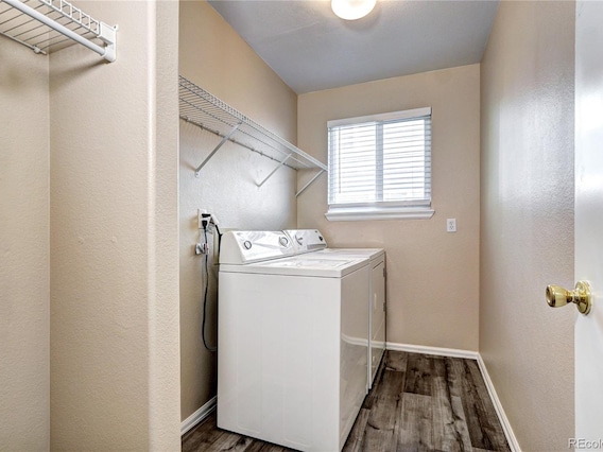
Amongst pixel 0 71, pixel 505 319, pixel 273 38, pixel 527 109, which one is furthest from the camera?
pixel 273 38

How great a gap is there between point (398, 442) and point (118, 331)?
145 cm

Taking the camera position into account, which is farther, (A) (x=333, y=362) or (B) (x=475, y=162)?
(B) (x=475, y=162)

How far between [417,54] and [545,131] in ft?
5.38

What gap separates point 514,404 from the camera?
4.96ft

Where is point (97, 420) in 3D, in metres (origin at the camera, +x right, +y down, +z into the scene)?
(-0.57, 0.55, 0.89)

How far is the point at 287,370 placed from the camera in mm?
1536

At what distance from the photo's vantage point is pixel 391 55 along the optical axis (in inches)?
97.0

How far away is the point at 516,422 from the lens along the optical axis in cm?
148

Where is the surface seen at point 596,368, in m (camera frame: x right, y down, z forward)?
(0.54, 0.26, 0.59)

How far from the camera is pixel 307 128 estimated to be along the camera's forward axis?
311cm

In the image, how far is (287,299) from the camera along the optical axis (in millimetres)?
1543

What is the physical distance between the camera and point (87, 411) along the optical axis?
0.90m

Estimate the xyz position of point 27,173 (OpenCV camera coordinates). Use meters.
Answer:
(-0.77, -0.15, 0.89)

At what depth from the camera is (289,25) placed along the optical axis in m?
2.08

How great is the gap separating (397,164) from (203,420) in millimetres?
2399

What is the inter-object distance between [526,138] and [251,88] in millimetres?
1762

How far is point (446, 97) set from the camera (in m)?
2.69

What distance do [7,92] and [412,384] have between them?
2.49 meters

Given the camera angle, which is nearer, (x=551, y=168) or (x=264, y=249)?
(x=551, y=168)

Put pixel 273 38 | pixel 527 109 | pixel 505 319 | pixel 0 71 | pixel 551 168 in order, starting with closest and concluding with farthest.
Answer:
1. pixel 0 71
2. pixel 551 168
3. pixel 527 109
4. pixel 505 319
5. pixel 273 38

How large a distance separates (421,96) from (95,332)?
2.85 meters

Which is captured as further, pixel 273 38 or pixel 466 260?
pixel 466 260
